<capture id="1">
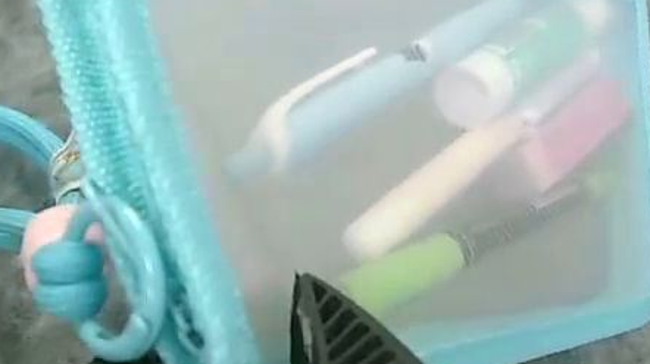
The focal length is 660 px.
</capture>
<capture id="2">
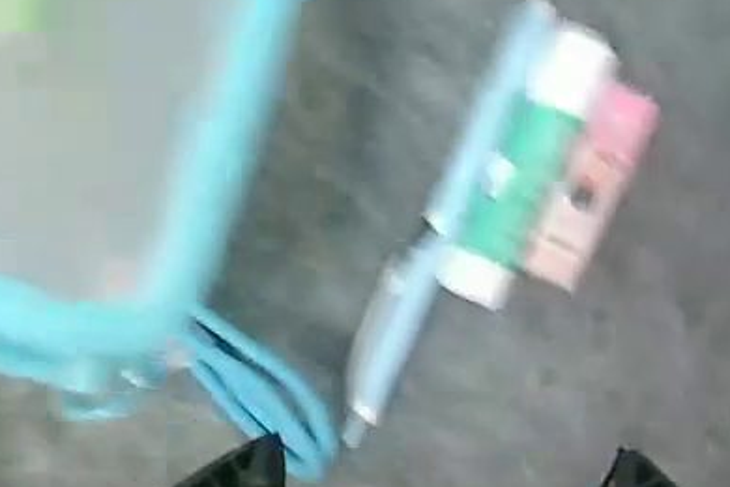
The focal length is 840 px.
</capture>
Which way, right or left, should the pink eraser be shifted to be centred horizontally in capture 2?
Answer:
left
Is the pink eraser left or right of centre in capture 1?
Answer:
right
